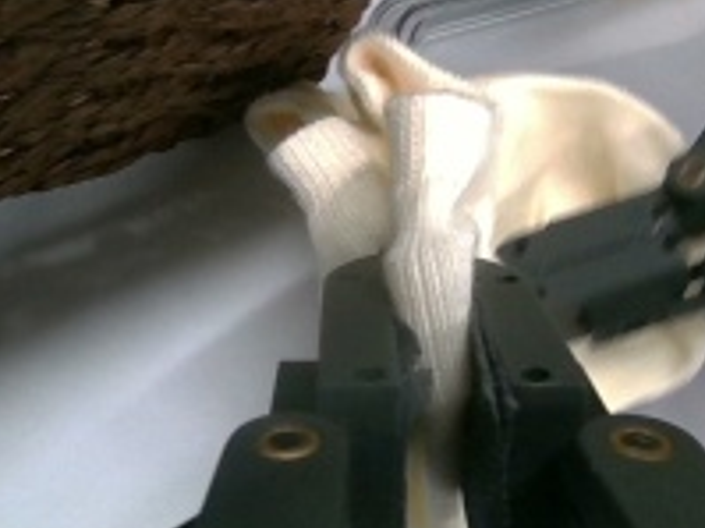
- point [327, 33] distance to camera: 0.158 meters
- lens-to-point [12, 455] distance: 0.130 meters
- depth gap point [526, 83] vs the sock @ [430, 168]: 0.060 meters
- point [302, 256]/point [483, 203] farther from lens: Point [302, 256]
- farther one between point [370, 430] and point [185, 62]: Point [185, 62]
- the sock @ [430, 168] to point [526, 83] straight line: 0.070 meters
